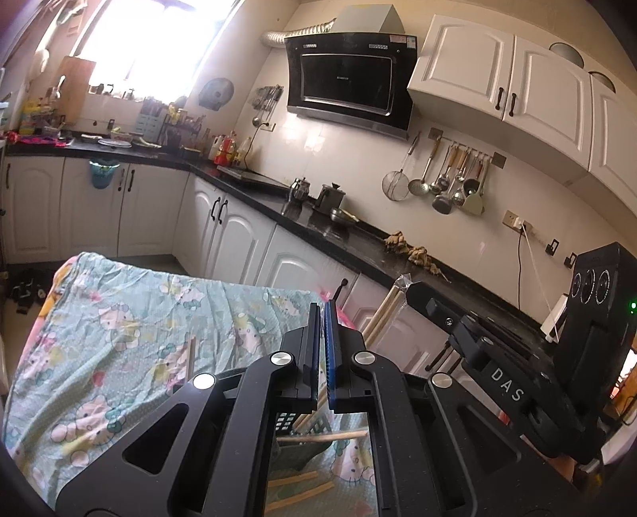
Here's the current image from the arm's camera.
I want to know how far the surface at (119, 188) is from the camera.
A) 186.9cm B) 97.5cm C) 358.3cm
B
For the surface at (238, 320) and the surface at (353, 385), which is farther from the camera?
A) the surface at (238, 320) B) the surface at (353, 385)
A
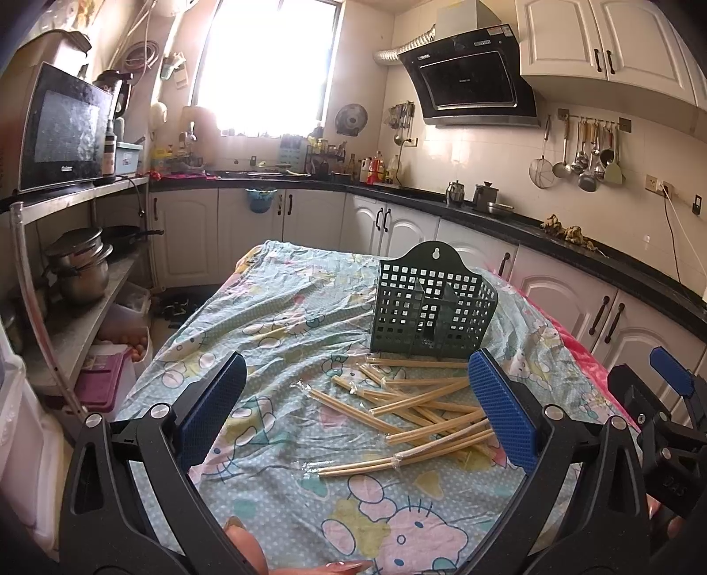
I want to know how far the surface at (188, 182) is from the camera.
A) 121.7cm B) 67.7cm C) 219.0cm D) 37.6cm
A
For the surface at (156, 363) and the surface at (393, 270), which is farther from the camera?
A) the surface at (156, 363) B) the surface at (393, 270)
B
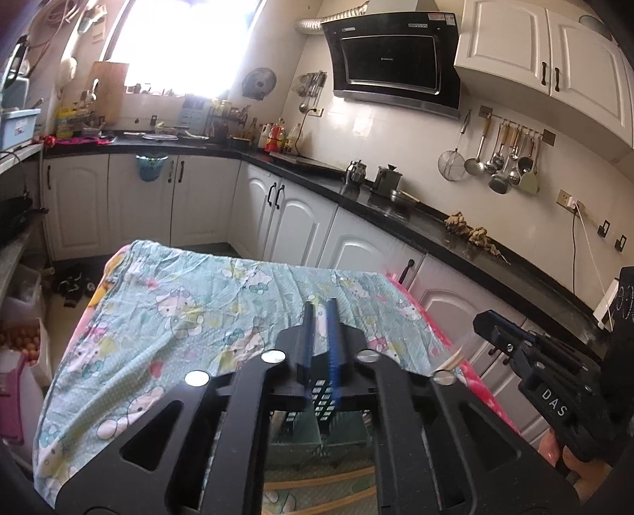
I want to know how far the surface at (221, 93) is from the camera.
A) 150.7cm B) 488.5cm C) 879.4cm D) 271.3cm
A
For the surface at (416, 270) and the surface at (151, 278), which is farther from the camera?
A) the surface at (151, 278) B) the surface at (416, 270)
B
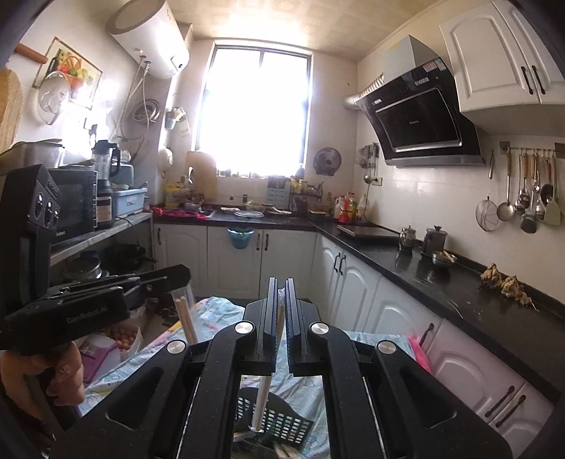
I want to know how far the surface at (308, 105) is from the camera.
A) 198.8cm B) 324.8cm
A
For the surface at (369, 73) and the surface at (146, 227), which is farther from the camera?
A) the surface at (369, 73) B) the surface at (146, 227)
A
